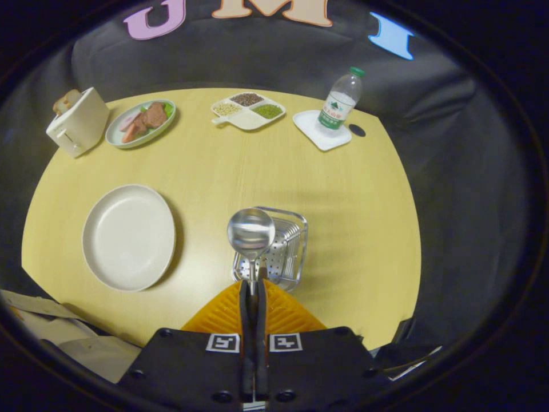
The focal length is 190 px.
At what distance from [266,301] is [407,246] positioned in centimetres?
41.7

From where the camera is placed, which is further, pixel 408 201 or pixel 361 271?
pixel 408 201

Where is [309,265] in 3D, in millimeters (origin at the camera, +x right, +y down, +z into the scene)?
(62, 117, 309)

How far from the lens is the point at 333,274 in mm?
310

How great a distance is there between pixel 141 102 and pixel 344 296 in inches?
33.70

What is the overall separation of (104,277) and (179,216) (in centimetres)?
20.8

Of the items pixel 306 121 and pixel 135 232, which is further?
pixel 306 121

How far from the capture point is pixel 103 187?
0.297 m

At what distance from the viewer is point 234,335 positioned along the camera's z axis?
61 mm

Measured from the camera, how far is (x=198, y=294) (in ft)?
0.843

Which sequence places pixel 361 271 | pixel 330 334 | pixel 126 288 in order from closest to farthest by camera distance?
pixel 330 334, pixel 126 288, pixel 361 271

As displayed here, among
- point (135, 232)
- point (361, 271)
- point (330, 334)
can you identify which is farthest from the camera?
point (361, 271)

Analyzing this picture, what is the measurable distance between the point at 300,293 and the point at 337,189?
245 millimetres

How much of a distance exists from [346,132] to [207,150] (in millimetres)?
356

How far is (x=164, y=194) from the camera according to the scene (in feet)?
1.044

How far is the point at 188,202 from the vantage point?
31.9cm

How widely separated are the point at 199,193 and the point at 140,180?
145 mm

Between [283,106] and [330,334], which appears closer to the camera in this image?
[330,334]

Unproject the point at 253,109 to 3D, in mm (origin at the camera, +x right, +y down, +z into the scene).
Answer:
(-49, -293, 430)

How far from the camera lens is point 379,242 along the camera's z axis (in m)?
0.349

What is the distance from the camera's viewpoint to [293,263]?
29.4 centimetres

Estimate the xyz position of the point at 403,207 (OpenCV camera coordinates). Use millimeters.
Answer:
(328, 0, 393)

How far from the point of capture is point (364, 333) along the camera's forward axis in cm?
26.6
